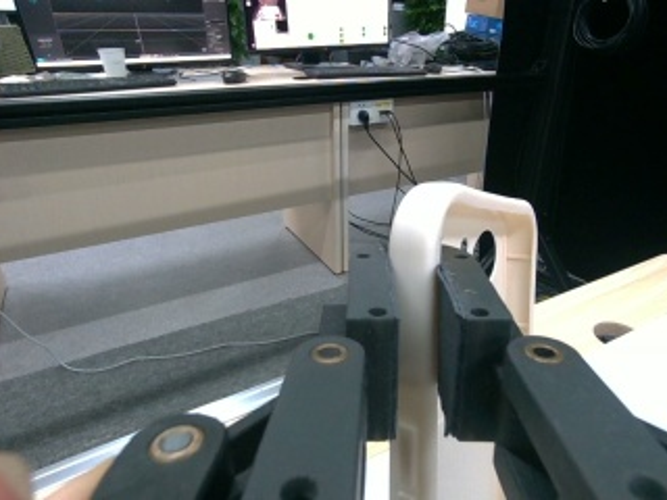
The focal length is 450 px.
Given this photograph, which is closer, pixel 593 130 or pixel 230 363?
pixel 593 130

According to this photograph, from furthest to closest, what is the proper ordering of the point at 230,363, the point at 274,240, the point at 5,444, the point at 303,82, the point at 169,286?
the point at 274,240 > the point at 169,286 > the point at 230,363 > the point at 5,444 > the point at 303,82

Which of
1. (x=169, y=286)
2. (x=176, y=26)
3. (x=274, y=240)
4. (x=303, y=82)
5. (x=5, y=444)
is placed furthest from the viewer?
(x=274, y=240)

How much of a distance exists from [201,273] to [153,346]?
48.5 centimetres

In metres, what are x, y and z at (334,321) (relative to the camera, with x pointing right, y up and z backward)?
(0.000, -0.014, -0.090)

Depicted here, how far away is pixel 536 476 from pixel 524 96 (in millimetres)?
1412

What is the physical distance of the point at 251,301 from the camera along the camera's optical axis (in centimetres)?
176.4

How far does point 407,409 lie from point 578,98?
1.433 metres

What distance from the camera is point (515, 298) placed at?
18.8cm

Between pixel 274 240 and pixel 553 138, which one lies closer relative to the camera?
pixel 553 138

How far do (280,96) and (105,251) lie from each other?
151.6 centimetres

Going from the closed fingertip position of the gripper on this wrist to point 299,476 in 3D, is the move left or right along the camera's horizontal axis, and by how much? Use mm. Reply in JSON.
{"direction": "left", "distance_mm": 23}

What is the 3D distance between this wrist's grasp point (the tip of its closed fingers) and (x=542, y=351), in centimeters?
4.5

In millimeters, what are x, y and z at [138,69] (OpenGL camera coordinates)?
(-701, 653, -1697)

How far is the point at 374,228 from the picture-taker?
2183mm

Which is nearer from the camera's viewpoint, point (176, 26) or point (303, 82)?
point (303, 82)

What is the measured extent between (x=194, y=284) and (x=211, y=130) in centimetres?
67.4

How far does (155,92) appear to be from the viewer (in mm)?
921

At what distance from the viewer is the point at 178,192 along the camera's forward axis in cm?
154.2

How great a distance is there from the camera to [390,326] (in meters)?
0.080

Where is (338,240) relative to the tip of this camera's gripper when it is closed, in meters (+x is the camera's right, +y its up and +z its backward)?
(0.006, 0.045, -1.729)

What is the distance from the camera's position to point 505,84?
1252 millimetres

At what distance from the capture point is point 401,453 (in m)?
0.103

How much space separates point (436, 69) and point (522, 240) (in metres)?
1.692

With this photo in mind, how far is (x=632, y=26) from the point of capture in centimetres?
104.0

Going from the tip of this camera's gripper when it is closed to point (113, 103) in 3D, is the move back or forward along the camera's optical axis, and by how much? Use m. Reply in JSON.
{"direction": "forward", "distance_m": 0.772}

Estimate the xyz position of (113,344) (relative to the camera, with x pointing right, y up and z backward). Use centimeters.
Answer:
(-71.5, -31.1, -154.1)
